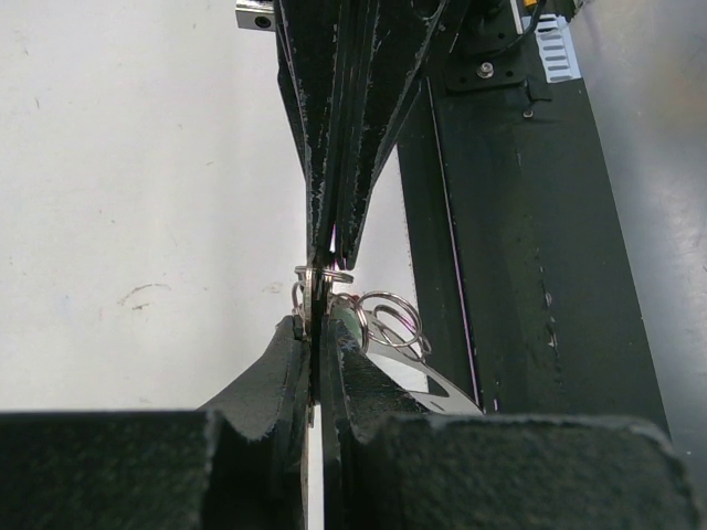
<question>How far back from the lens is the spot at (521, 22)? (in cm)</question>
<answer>~42.8 centimeters.</answer>
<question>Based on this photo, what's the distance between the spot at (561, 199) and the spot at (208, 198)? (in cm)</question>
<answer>~29.5 centimeters.</answer>
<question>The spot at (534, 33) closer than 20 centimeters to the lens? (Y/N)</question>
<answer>N.</answer>
